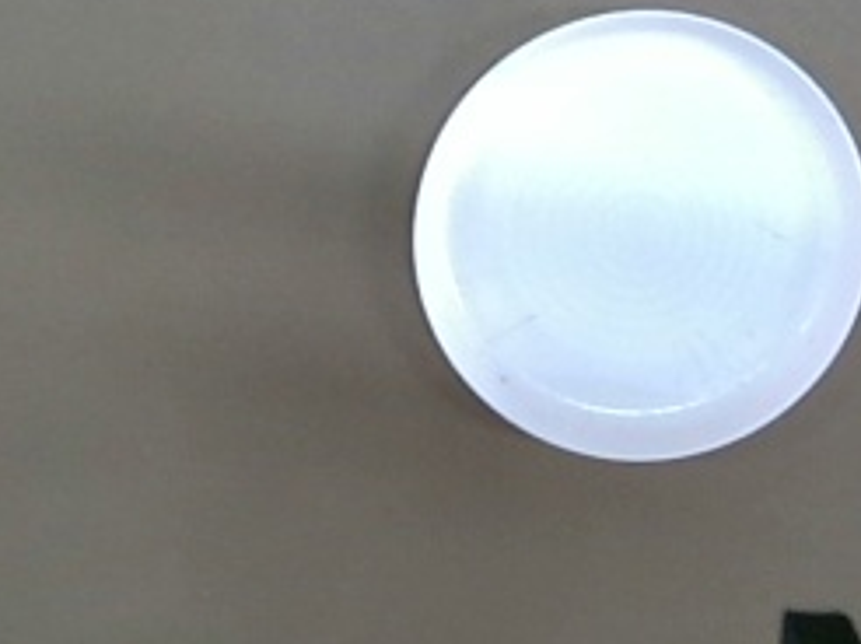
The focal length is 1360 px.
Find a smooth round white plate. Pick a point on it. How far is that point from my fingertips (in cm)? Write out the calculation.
Where the fingertips would meet: at (395, 642), depth: about 16.4 cm
Smooth round white plate: at (642, 211), depth: about 55.5 cm
Forward = object depth - fingertip depth = 55.5 - 16.4 = 39.1 cm
Right of the fingertips: about 7.5 cm
Down from the fingertips: about -3.4 cm
Distance = sqrt(forward^2 + right^2 + down^2) = sqrt(39.1^2 + 7.5^2 + (-3.4)^2) = 40.0 cm
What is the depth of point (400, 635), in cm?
58.3
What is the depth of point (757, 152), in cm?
55.0
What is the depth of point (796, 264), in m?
0.56
